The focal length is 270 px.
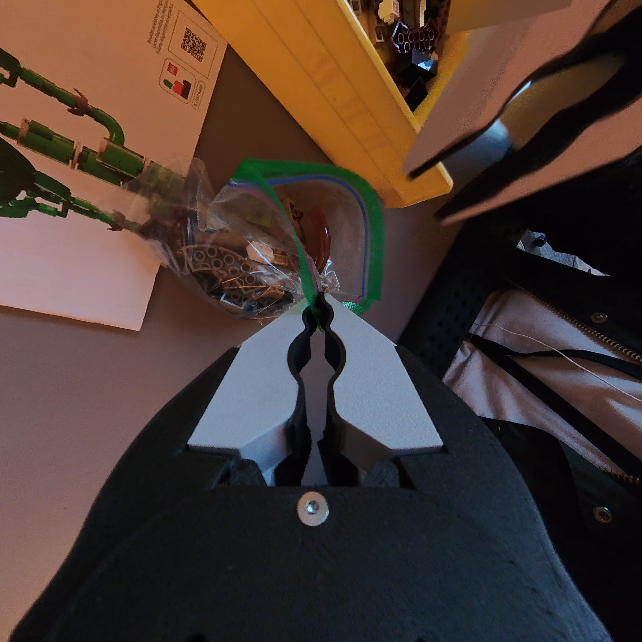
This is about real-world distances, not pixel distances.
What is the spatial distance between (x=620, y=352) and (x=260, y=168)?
0.372m

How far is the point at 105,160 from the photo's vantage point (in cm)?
15.6

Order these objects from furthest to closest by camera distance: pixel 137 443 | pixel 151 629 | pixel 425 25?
pixel 425 25
pixel 137 443
pixel 151 629

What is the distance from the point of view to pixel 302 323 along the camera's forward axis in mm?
107

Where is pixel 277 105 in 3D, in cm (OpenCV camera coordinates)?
(-3.1, -15.5, 19.4)

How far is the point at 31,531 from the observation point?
18.4cm

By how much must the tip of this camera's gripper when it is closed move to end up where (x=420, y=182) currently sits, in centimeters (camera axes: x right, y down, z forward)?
(6.4, -7.4, 1.9)

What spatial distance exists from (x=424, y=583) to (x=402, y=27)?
31.9 centimetres

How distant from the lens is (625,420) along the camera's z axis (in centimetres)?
24.3

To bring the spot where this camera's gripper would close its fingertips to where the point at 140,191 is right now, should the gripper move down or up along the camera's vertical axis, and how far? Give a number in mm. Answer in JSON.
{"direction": "up", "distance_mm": 66}

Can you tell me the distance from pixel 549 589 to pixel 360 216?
0.160 m

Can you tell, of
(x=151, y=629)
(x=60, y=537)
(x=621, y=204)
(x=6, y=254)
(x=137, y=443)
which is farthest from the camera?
(x=621, y=204)

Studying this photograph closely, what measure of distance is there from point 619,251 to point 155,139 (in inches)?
18.52

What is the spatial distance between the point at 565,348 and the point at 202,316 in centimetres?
36.7

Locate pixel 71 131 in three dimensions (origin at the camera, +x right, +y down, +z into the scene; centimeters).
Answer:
(-13.5, -10.3, 14.6)

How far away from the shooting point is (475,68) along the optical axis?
0.264 ft

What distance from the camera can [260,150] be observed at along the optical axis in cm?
19.6

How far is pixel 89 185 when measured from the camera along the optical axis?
155 millimetres

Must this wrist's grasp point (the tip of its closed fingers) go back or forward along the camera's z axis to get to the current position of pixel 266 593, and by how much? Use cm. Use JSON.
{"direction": "back", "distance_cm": 11.2}

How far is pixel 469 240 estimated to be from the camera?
32.4cm

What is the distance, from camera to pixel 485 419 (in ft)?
1.013

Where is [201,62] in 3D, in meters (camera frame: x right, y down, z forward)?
(-0.074, -0.159, 0.166)

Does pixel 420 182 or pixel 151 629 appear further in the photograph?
pixel 420 182

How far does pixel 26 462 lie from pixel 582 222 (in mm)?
562

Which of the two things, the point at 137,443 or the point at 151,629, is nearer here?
the point at 151,629

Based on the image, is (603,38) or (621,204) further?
(621,204)

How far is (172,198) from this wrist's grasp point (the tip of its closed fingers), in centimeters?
11.3
